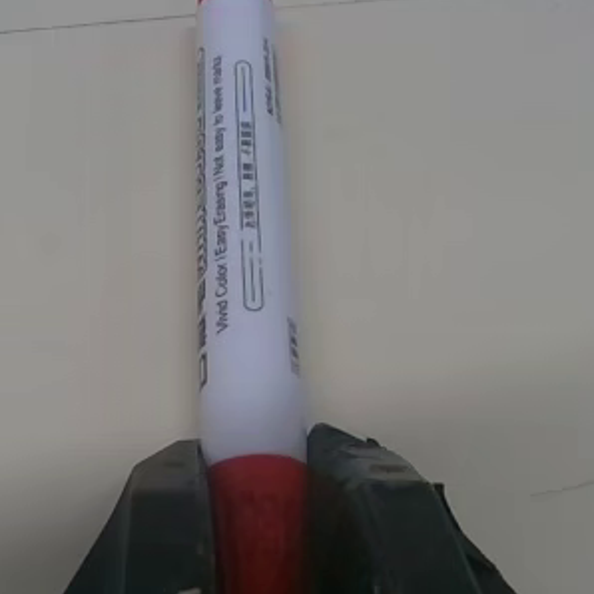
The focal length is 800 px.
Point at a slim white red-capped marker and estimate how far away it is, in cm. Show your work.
Location: (250, 373)
Edge pixels: (199, 360), (297, 357)
Span in pixels = sqrt((297 - 199)**2 + (360 - 357)**2) = 98 px
True span ~ 1.3 cm
Distance = focal length * true span / span in pixels = 800 * 1.3 / 98 = 10.6 cm
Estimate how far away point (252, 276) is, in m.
0.107
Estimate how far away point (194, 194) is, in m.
0.124
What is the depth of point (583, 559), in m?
0.100
